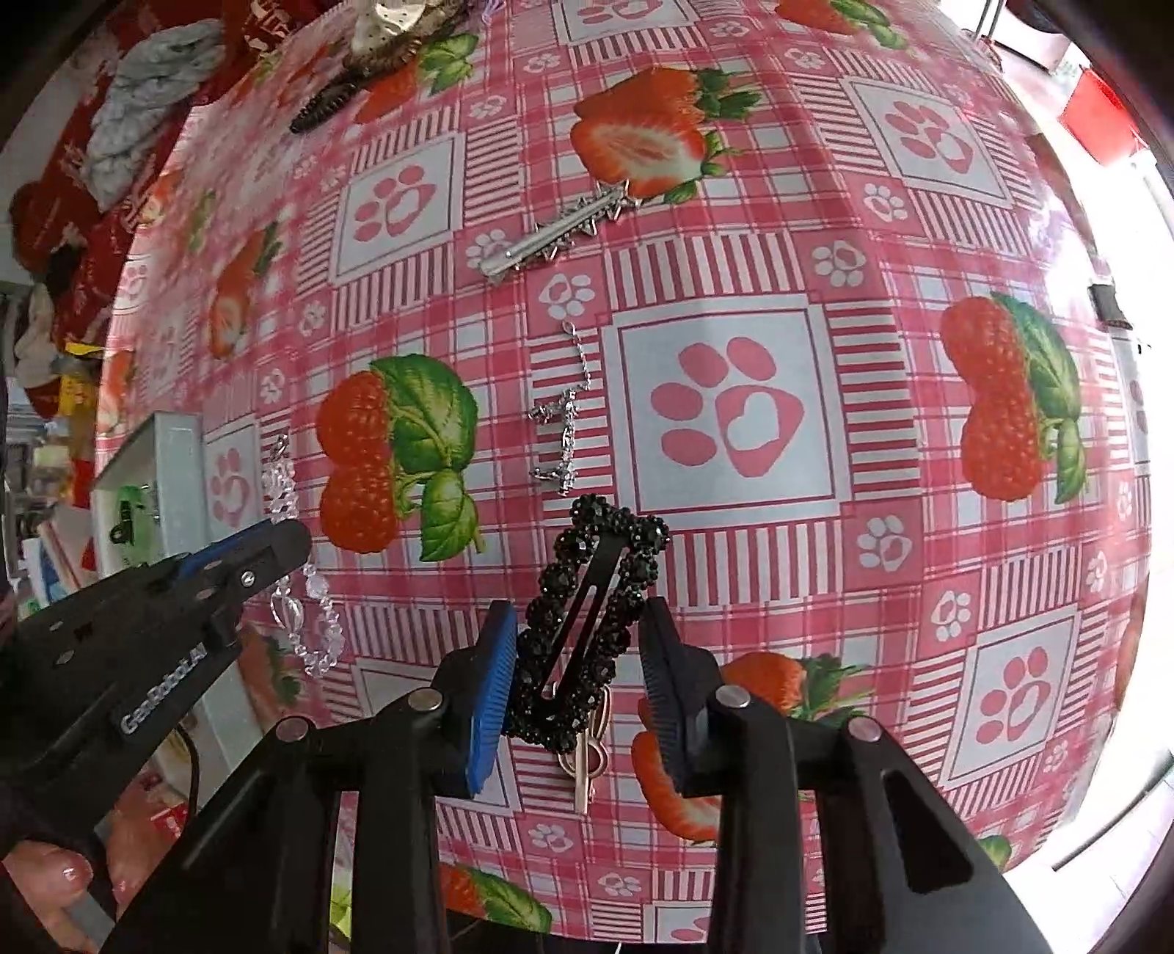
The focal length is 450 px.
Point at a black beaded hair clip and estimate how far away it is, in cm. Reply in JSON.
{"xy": [548, 720], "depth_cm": 12.1}
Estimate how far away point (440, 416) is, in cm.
16.3
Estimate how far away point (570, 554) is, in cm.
12.5
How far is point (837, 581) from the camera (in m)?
0.127
